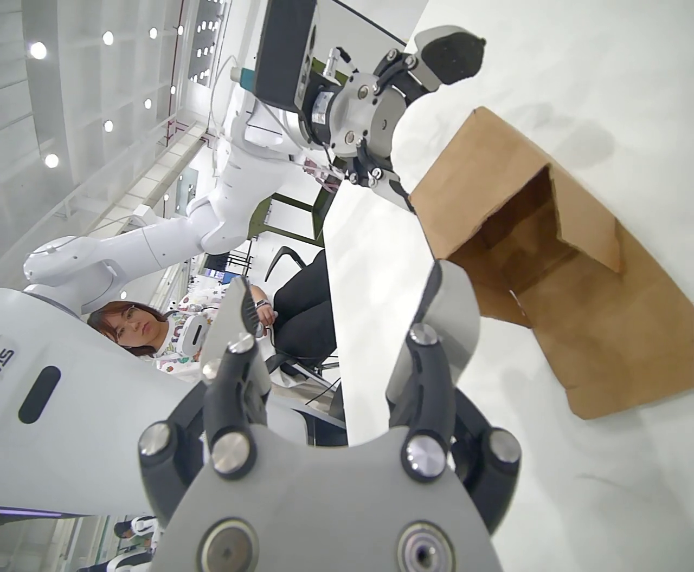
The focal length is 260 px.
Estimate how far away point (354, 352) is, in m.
0.42
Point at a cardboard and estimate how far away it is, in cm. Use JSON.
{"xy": [550, 262], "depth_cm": 17.6}
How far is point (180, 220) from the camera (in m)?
0.49
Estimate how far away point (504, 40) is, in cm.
25.7
